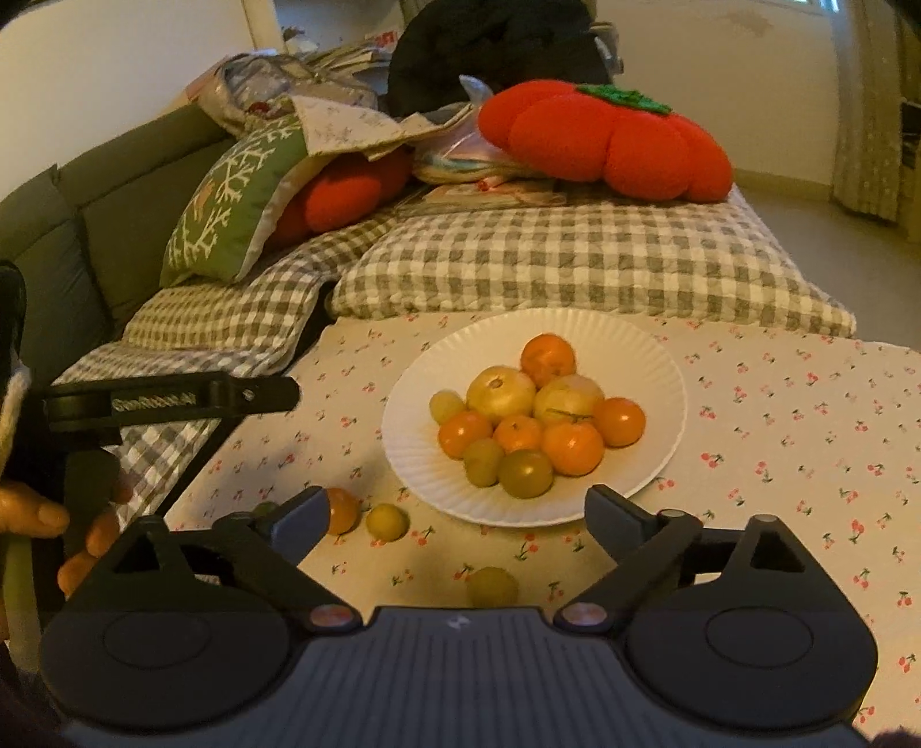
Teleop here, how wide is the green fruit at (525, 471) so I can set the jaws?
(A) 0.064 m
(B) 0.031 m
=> B
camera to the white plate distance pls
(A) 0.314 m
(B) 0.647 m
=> A
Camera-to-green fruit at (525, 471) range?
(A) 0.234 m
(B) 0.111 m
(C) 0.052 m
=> A
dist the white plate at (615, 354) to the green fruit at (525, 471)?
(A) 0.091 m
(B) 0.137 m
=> B
